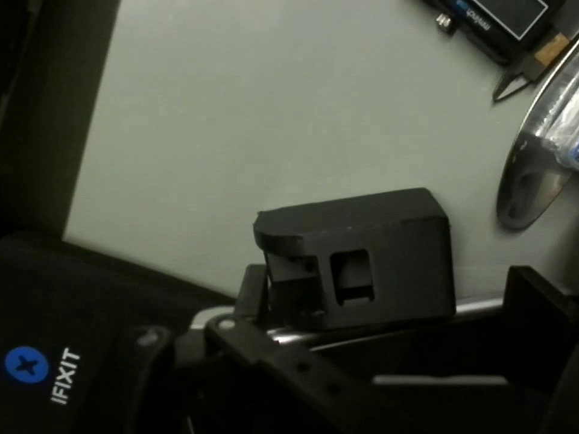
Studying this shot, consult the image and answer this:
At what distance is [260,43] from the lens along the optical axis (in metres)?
0.193

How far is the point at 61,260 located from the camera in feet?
0.706

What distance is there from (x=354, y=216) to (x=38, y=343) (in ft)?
0.548

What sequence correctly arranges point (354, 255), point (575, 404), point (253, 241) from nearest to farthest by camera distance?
point (575, 404), point (354, 255), point (253, 241)

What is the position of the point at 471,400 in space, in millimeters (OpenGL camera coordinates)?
(37, -38, -89)

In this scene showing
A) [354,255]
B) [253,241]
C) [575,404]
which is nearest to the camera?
[575,404]

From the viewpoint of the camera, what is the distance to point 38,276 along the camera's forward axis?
0.697ft

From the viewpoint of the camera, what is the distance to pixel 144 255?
0.766 ft

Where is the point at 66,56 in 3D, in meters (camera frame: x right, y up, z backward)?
(-0.099, 0.071, -0.201)

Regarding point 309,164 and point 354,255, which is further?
point 309,164

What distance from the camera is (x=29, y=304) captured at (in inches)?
8.48

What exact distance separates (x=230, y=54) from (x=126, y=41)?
4.6 cm

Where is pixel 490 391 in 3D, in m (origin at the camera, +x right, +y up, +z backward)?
(0.042, -0.037, -0.092)

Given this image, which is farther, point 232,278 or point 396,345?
point 232,278

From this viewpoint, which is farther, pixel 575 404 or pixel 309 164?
pixel 309 164

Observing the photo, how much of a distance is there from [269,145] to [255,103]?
0.020 meters

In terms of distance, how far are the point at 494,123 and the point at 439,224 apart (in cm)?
6.2

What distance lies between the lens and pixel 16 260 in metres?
0.211

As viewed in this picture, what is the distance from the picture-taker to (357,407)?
78 mm

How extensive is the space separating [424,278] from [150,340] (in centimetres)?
11.2

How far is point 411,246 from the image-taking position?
0.564ft

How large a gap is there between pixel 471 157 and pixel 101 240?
0.188m

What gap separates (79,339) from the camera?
220 millimetres
